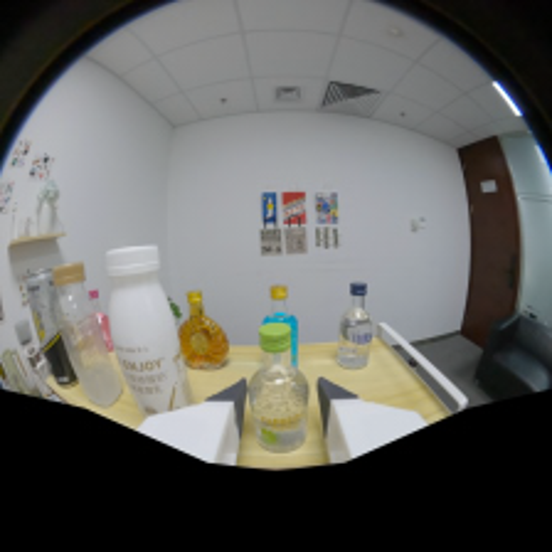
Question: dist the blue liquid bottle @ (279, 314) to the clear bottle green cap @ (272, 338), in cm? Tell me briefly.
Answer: That's roughly 11 centimeters.

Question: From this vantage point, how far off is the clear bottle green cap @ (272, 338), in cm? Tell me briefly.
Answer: Around 11 centimeters.

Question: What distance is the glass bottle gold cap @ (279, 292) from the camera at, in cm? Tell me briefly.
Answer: About 22 centimeters from the camera.

